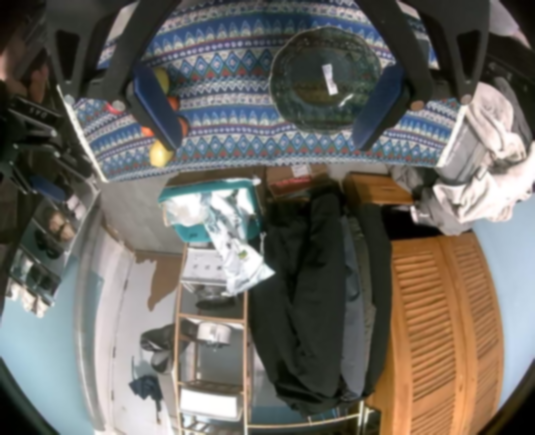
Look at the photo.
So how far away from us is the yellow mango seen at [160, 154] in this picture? 0.440 meters.
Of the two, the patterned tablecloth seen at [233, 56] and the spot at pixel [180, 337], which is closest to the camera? The patterned tablecloth seen at [233, 56].
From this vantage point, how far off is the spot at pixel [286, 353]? 0.521 meters.
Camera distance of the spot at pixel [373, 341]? 0.477 meters.
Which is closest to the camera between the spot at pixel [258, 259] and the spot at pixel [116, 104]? The spot at pixel [116, 104].
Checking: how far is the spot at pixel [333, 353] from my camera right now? 0.451 meters.
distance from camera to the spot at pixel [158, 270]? 1.621 meters.
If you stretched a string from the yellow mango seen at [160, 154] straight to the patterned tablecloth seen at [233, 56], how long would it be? 0.284 meters.
